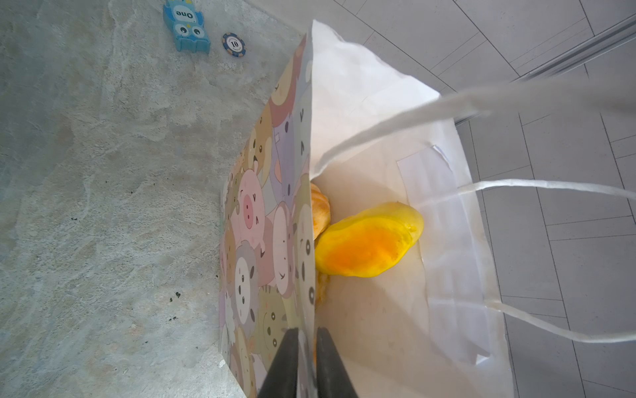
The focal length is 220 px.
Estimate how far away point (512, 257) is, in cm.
66.4
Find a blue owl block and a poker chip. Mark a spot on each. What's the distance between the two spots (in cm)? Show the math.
Blue owl block: at (184, 20), depth: about 33.4 cm
Poker chip: at (233, 43), depth: about 38.0 cm
Difference across the image: about 5.6 cm
Depth difference = 38.0 - 33.4 = 4.6 cm
Straight-line distance = sqrt(difference across the image^2 + depth difference^2) = sqrt(5.6^2 + 4.6^2) = 7.2 cm
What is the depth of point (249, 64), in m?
0.390
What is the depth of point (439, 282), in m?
0.199
